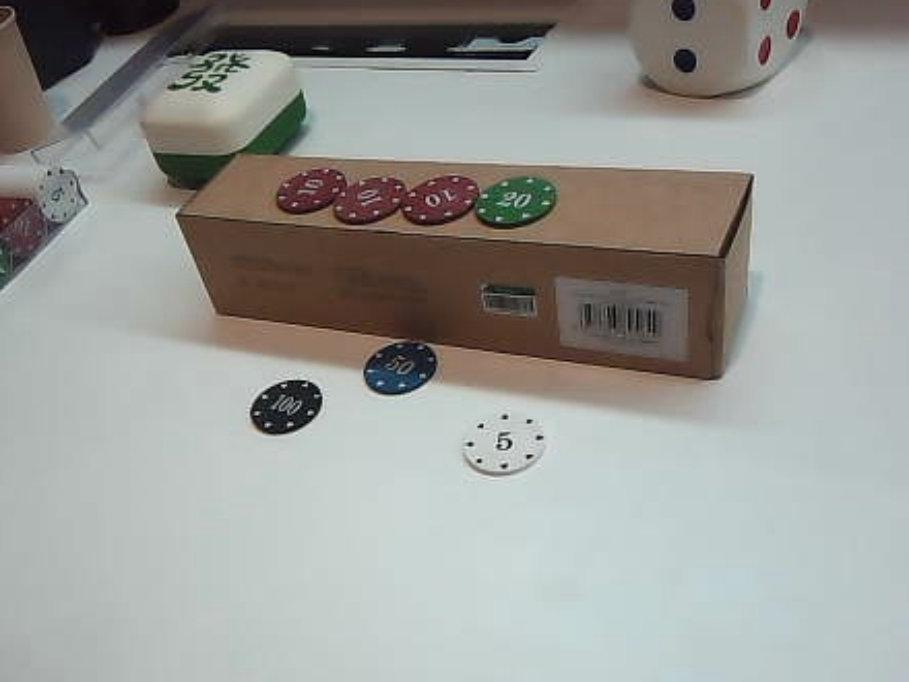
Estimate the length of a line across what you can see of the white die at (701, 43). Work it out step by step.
True span ≈ 9.9 cm
Edges: (633, 43), (796, 43)
Span in the image = 796 − 633 = 163 px
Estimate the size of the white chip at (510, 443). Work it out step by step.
True span ≈ 3.7 cm
Edges: (463, 443), (544, 443)
Span in the image = 544 − 463 = 81 px
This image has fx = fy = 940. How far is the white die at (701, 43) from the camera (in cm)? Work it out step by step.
Depth = focal length × true span ÷ span in the image = 940 × 9.9 ÷ 163 = 57.1 cm
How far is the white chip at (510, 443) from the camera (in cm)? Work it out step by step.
Depth = focal length × true span ÷ span in the image = 940 × 3.7 ÷ 81 = 42.9 cm
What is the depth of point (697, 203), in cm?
41.4
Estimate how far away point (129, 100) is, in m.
0.811
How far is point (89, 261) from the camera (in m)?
0.643
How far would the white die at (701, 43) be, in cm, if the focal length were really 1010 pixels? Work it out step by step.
Depth = focal length × true span ÷ span in the image = 1010 × 9.9 ÷ 163 = 61.3 cm
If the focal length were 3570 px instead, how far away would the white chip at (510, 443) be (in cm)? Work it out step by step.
Depth = focal length × true span ÷ span in the image = 3570 × 3.7 ÷ 81 = 163.1 cm
